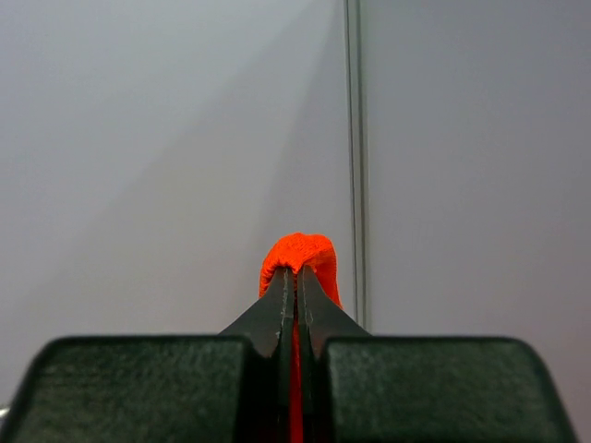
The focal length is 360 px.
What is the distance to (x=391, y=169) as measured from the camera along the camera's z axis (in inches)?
29.48

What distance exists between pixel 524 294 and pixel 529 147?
27.6 cm

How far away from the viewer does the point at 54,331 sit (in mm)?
669

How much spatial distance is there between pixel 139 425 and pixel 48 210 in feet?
2.387

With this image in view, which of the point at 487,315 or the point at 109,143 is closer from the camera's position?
the point at 109,143

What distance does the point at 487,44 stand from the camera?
0.601 meters

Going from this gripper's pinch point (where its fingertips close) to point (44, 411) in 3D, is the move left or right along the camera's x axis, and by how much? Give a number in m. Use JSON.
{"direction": "left", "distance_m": 0.020}

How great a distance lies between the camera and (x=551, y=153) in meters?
0.594

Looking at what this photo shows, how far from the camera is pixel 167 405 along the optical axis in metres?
0.030

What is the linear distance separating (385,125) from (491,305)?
0.417 meters

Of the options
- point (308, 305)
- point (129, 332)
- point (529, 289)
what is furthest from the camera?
point (129, 332)

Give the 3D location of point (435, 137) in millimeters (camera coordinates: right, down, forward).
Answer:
(259, -167, 686)

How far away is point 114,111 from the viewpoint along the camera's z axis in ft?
2.026

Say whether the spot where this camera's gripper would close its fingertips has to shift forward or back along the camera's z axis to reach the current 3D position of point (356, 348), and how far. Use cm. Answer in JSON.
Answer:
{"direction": "back", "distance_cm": 11.5}

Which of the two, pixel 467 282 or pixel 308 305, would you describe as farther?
pixel 467 282

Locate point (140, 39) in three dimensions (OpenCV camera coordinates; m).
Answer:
(-0.267, -0.314, 0.604)

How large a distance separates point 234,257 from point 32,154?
0.393 metres

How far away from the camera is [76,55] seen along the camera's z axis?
0.581 meters

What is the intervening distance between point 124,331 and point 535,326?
802mm

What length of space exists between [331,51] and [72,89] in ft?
1.538

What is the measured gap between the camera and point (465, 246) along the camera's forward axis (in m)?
0.709

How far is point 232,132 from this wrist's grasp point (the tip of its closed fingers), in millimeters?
587

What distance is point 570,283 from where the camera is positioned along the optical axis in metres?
0.633

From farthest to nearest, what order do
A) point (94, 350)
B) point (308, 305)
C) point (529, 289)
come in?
1. point (529, 289)
2. point (308, 305)
3. point (94, 350)

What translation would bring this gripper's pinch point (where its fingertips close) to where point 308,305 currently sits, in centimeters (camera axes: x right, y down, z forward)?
(0.4, 0.2, -5.1)

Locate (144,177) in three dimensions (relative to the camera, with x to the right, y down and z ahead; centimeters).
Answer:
(-28.3, -8.7, 65.8)

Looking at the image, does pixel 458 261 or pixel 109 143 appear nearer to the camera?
pixel 109 143
